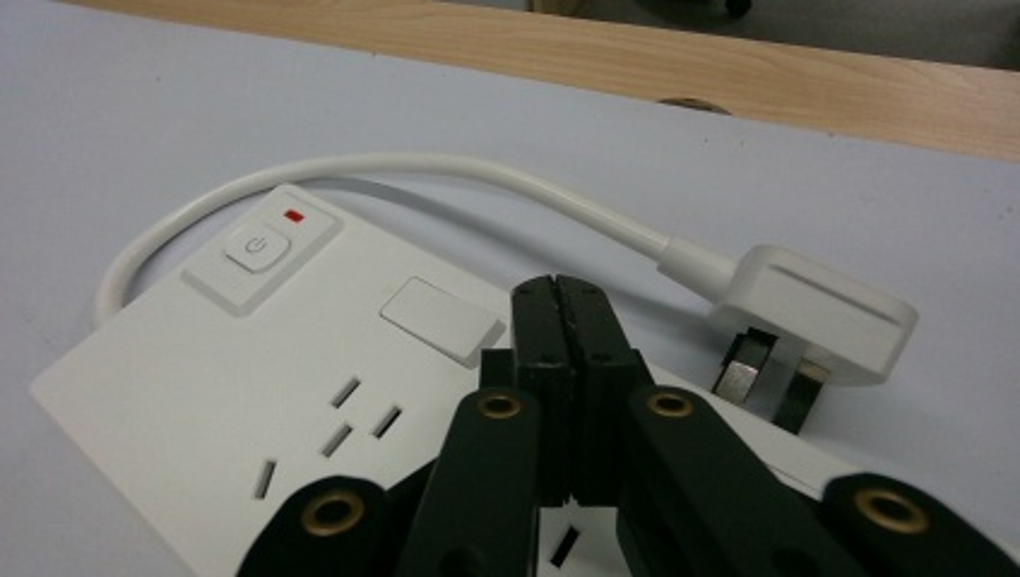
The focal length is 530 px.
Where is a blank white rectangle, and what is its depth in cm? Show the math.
Position in the image: (443, 320)
Endpoints: (429, 342), (455, 296)
Span in pixels = sqrt((455 - 429)**2 + (342 - 296)**2) = 53 px
Real span ~ 1.3 cm
Depth = focal length * real span / span in pixels = 530 * 1.3 / 53 = 13.0 cm
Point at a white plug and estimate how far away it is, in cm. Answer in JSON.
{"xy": [811, 316], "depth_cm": 10.9}
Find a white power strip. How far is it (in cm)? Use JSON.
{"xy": [289, 397], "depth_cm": 11.6}
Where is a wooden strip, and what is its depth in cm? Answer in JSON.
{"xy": [722, 73], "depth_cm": 25.9}
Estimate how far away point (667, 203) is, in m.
0.178
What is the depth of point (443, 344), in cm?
12.0
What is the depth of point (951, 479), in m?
0.118
